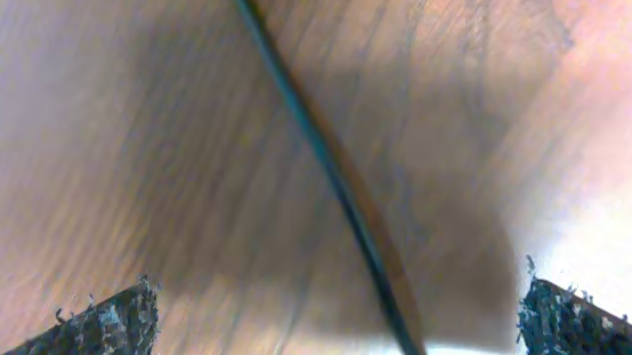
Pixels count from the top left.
**Quick one: depth of the spot at x=322, y=0?**
Depth: 10.7 cm.

**Length of the straight line joining the spot at x=225, y=351 and the spot at x=446, y=236?**
Just about 7.8 cm.

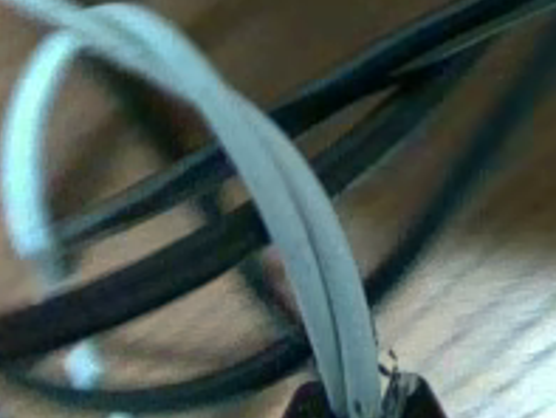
**Quick one: depth of the spot at x=506, y=136?**
Depth: 13.2 cm.

**Length of the straight line joining the spot at x=506, y=136 and the spot at x=509, y=402?**
Just about 4.1 cm.

